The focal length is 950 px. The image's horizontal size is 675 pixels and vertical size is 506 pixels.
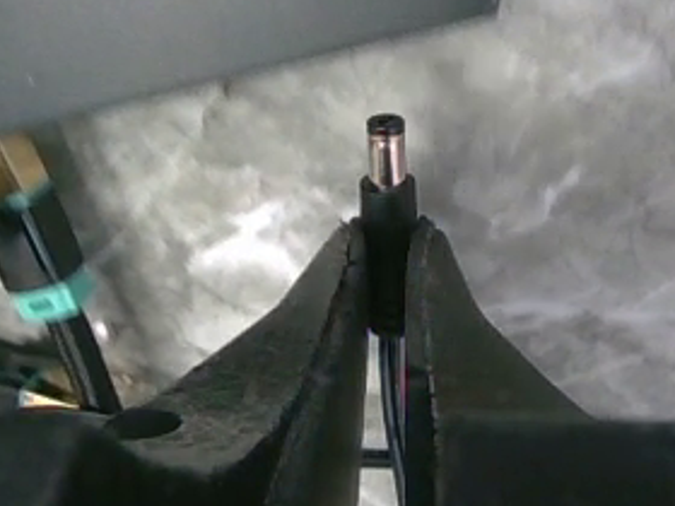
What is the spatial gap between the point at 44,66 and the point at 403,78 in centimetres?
5.3

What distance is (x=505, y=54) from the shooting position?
14.2 centimetres

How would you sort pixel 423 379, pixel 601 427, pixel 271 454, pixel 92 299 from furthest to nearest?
1. pixel 92 299
2. pixel 423 379
3. pixel 271 454
4. pixel 601 427

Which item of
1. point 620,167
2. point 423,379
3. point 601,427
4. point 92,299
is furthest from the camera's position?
point 92,299

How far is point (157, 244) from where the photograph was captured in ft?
0.565

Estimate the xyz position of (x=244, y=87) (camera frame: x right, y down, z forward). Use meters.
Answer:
(-0.015, -0.027, 0.154)

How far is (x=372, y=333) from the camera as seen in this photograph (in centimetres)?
10.8

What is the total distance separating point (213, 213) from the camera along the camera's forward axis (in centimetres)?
16.7

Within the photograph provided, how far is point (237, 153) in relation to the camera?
0.525 ft

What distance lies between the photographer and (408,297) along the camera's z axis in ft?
0.367

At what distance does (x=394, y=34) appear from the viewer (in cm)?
11.8

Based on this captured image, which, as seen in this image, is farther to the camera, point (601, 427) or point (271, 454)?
point (271, 454)

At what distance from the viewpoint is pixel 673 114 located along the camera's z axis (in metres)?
0.141

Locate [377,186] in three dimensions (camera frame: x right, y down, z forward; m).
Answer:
(0.006, -0.010, 0.136)

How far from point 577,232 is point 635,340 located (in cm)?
2.3

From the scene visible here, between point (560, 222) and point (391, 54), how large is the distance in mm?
39

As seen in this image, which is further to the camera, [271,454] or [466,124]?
[466,124]

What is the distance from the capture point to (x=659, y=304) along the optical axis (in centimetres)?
15.7

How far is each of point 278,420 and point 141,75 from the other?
6.7 cm

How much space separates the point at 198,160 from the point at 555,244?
0.201ft

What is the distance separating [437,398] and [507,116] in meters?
0.075

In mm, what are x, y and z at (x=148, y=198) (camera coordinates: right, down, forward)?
(-33, -10, 168)

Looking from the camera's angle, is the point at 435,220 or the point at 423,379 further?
the point at 435,220
